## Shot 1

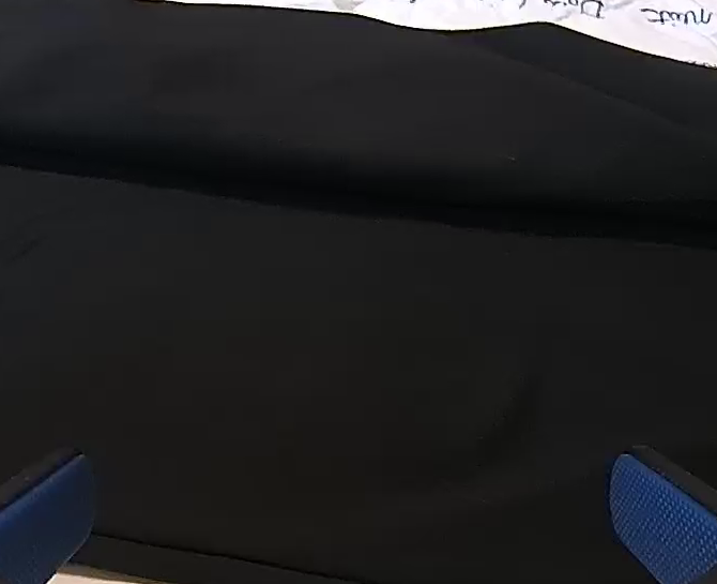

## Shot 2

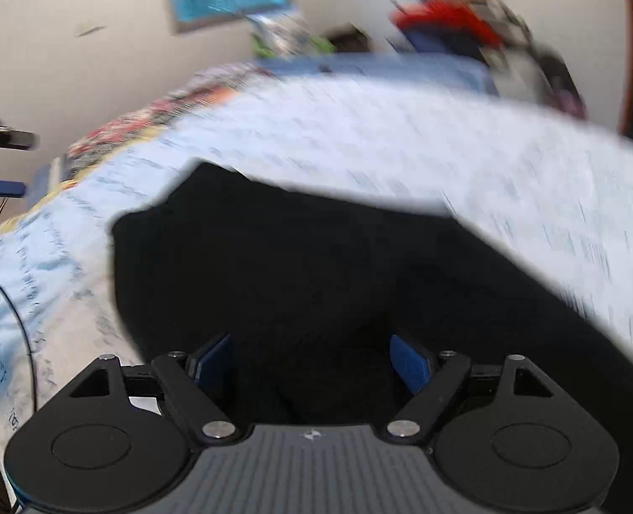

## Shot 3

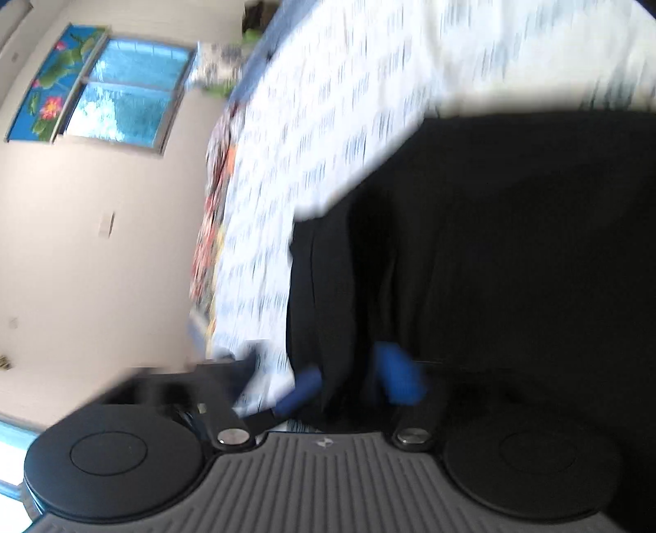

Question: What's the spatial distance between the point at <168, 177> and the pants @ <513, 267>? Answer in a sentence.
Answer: Between the point at <168, 177> and the pants @ <513, 267>, the distance is 238.5 centimetres.

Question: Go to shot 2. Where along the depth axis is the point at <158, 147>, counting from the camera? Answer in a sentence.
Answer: The point at <158, 147> lies at roughly 61.3 centimetres from the camera.

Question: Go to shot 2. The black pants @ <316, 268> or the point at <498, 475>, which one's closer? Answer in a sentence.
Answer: Of the black pants @ <316, 268> and the point at <498, 475>, the one nearer the lens is the point at <498, 475>.

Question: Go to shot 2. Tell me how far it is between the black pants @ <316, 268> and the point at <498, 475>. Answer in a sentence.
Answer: The estimated distance from the point at <498, 475> to the black pants @ <316, 268> is 19.1 centimetres.

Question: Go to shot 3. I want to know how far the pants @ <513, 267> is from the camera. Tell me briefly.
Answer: The scene depth at the pants @ <513, 267> is 10.8 centimetres.

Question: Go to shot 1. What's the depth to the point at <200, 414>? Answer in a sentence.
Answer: The point at <200, 414> appears at a camera distance of 21.2 centimetres.

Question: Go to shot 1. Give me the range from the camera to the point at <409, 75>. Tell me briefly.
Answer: The point at <409, 75> is at a depth of 31.5 centimetres.

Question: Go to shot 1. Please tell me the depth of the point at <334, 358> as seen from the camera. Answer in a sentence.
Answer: In camera coordinates, the point at <334, 358> has a depth of 22.6 centimetres.

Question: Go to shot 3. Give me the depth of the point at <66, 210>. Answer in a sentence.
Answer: Measured from the camera, the point at <66, 210> is 160.6 centimetres away.

